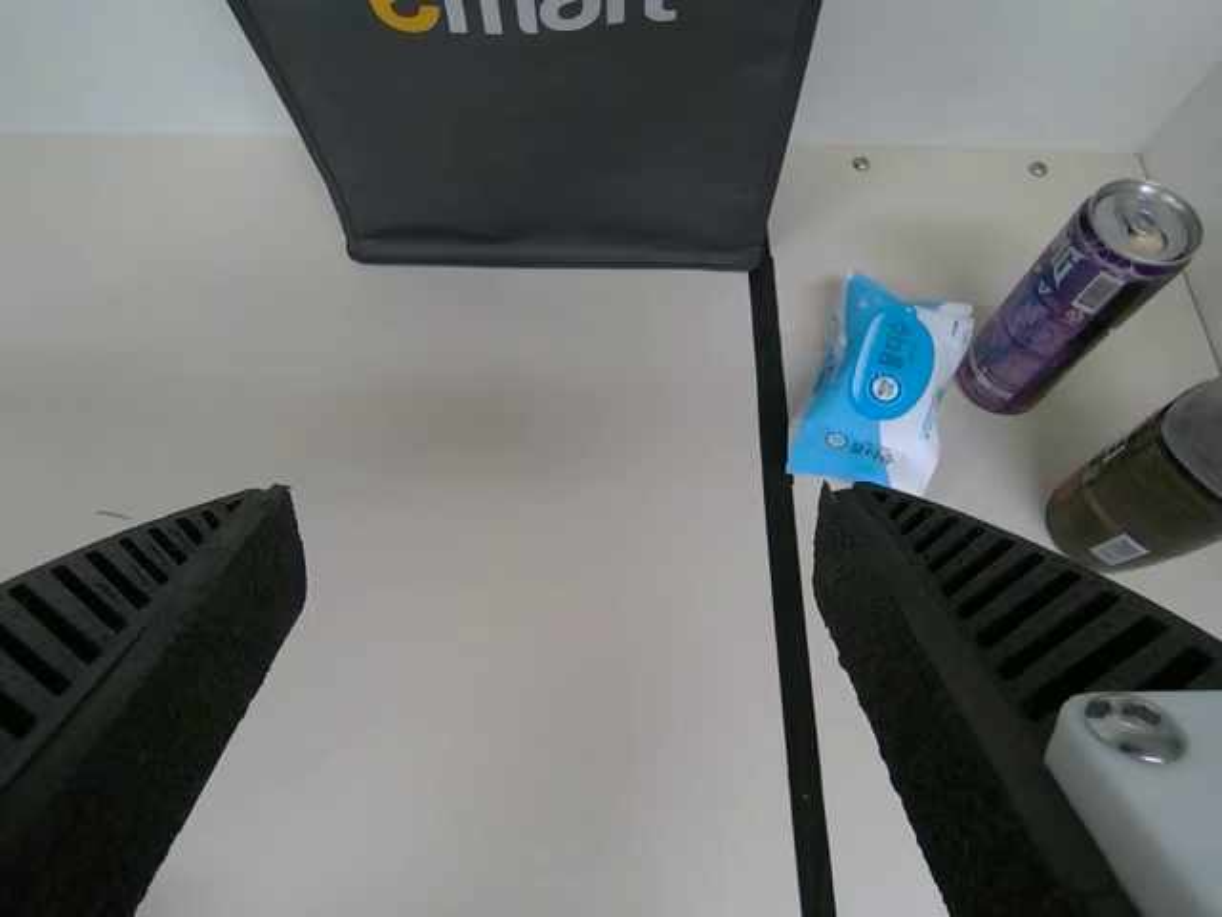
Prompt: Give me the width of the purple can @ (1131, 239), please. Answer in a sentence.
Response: I'd estimate 5.5 cm.

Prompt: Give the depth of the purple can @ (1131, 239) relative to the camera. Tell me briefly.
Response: Around 37.4 cm.

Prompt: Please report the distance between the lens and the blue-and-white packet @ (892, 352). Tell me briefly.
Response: Estimated at 45.0 cm.

